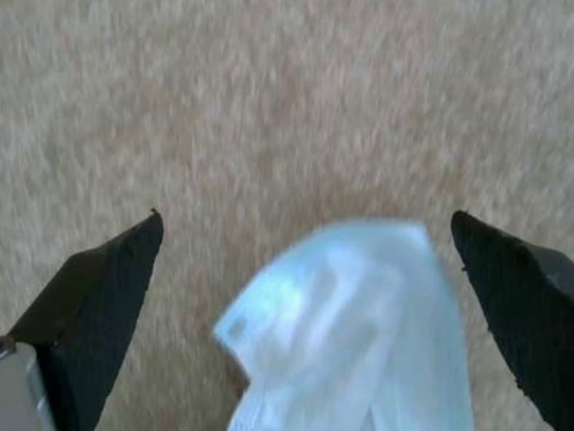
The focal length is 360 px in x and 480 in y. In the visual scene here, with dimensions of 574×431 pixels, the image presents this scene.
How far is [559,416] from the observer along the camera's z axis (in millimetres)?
81

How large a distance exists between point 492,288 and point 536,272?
0.056ft

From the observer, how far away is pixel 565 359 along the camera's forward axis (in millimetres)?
79

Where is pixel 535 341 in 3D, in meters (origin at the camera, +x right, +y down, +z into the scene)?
(0.062, 0.024, 0.087)

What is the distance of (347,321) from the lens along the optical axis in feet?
0.50

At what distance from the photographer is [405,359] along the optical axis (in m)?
0.15

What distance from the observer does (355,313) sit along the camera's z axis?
154 millimetres

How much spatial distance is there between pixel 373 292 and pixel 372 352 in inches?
0.77

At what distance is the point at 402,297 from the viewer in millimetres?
156

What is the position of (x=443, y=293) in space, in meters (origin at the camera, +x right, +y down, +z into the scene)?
(0.070, 0.026, 0.157)

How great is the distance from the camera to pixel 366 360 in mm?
146

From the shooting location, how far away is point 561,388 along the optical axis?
0.08 meters

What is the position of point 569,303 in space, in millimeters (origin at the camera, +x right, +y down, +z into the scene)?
(63, 15, 78)

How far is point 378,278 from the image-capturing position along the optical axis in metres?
0.16
